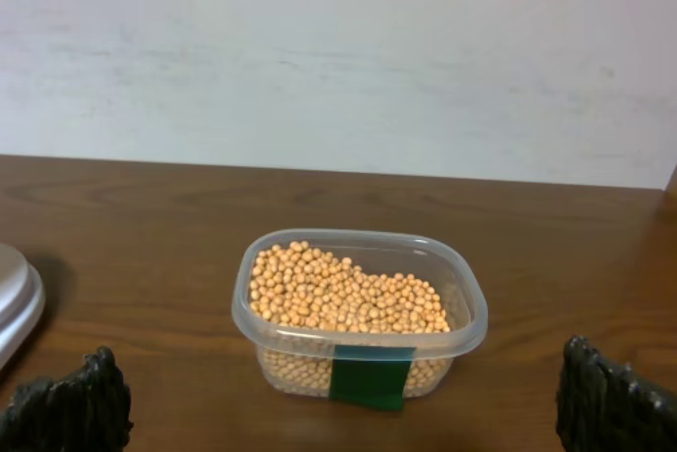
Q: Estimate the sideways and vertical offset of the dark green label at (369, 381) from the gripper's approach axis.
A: 2.1 cm right and 12.3 cm down
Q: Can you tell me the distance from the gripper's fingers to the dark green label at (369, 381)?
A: 18.6 cm
